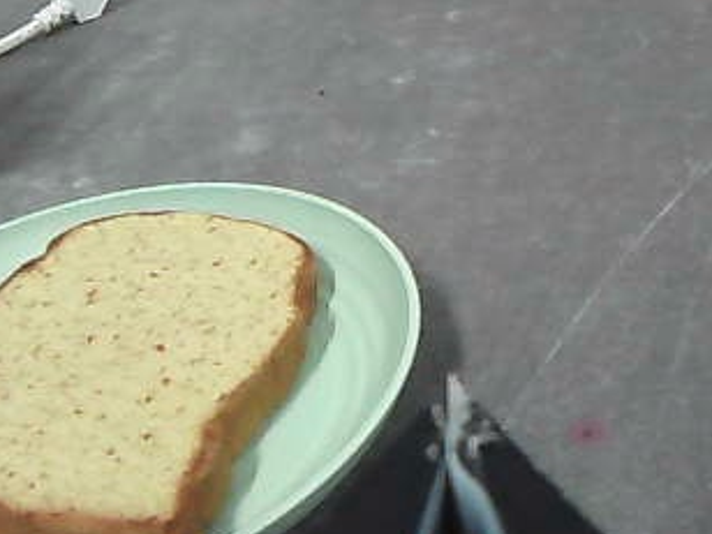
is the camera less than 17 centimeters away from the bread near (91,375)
No
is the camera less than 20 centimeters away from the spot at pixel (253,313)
No
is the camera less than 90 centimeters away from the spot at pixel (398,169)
Yes
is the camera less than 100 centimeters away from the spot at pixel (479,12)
Yes
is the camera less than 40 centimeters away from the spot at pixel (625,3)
No
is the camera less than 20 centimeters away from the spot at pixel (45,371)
No
